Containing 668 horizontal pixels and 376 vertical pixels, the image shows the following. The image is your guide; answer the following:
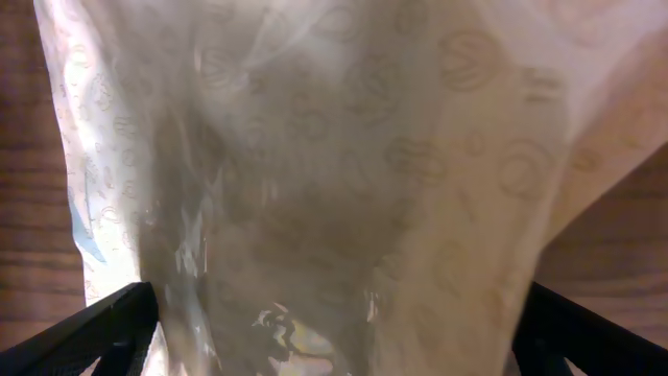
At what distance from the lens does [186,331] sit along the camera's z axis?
9.7 cm

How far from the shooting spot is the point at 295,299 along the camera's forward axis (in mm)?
94

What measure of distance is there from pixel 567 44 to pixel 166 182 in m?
0.109

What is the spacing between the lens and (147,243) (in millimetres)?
97

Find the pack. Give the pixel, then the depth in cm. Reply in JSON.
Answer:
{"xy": [344, 178], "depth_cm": 8.8}

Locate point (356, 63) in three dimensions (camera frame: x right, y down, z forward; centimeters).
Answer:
(0.6, -3.0, 8.4)

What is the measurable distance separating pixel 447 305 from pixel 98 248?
0.334 feet

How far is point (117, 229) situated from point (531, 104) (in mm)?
118

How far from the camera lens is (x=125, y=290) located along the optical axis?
0.284 ft

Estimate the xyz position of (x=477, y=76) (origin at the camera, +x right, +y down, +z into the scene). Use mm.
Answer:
(36, -27, 83)

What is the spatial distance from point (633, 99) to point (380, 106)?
0.063 metres

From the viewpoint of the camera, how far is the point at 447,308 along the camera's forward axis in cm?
9.1

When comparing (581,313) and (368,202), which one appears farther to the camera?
(368,202)

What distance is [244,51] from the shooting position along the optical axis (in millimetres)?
86

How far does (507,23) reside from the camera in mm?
80

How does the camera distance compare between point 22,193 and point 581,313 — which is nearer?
point 581,313

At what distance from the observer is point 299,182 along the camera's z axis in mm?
89
